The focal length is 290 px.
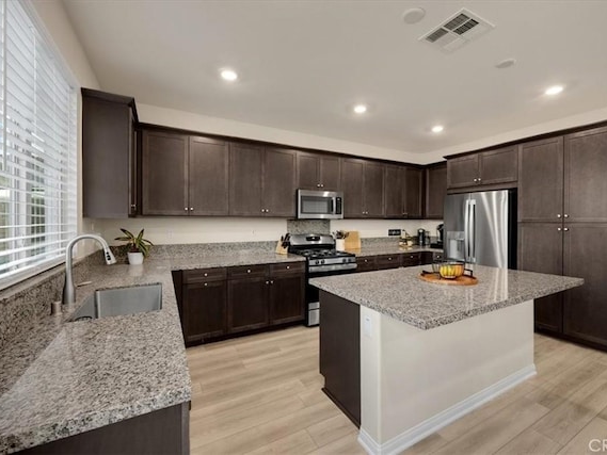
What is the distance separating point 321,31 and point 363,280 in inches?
69.1

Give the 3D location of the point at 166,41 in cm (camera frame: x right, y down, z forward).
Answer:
(-99, -135, 215)

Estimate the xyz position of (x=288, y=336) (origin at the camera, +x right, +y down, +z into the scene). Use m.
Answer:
(-0.17, 1.24, 3.35)

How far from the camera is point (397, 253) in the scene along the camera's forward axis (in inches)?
169

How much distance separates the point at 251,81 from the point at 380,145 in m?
2.90

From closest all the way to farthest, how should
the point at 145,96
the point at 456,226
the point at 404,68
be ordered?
1. the point at 404,68
2. the point at 145,96
3. the point at 456,226

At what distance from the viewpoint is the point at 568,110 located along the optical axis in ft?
10.8

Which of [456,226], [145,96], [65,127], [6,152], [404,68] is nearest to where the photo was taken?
[6,152]

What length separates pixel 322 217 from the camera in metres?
4.08

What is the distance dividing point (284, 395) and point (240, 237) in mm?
2186

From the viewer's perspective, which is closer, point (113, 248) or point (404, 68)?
point (404, 68)

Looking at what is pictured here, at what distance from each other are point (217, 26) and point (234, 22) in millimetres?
126

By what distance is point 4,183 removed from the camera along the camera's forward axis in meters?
1.26

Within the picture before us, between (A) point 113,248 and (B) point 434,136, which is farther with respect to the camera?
(B) point 434,136

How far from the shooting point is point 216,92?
2.98 metres

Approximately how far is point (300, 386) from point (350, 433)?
61cm

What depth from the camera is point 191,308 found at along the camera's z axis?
3039 mm

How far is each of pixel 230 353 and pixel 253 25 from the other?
2805 mm

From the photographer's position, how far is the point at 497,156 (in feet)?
12.0

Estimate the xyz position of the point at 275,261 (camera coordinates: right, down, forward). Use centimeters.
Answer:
(-32, 40, 345)

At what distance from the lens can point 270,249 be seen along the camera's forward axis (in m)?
4.11

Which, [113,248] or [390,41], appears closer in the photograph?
[390,41]

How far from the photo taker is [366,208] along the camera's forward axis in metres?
4.57
